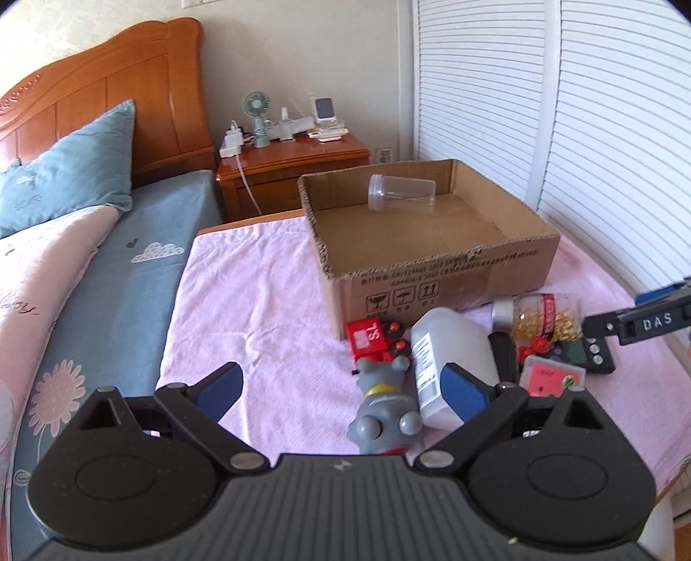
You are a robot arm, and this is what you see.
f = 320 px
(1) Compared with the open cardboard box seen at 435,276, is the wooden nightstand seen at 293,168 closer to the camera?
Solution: no
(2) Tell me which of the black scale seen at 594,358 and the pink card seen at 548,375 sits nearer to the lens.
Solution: pink card
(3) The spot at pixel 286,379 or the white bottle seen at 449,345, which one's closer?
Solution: white bottle seen at 449,345
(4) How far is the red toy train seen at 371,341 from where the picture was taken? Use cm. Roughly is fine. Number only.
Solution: 26
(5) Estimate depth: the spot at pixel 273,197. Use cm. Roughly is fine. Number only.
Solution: 96
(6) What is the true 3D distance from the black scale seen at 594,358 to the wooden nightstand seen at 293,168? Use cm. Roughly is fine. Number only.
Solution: 89
